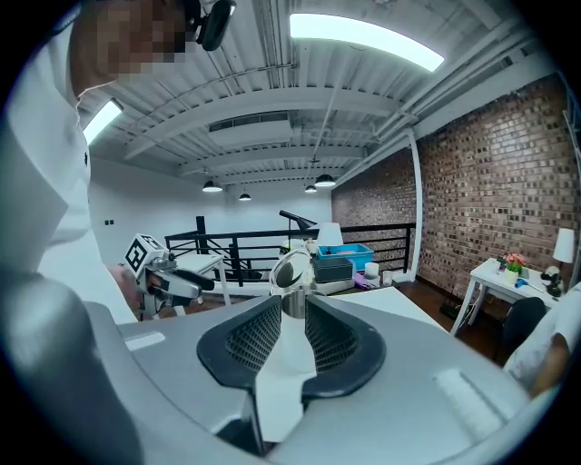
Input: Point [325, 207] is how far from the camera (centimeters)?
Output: From the viewpoint of this photo, point [325, 207] is 562.0 cm away.
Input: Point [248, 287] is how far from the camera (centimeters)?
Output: From the viewpoint of this photo, point [248, 287] is 211.6 cm away.
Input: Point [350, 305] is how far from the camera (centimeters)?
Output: From the viewpoint of this photo, point [350, 305] is 7.7 cm away.
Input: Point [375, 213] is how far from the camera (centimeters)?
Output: From the viewpoint of this photo, point [375, 213] is 322.5 cm away.
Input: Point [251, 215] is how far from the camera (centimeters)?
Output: From the viewpoint of this photo, point [251, 215] is 560.8 cm away.
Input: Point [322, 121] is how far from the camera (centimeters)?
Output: From the viewpoint of this photo, point [322, 121] is 220.0 cm away.
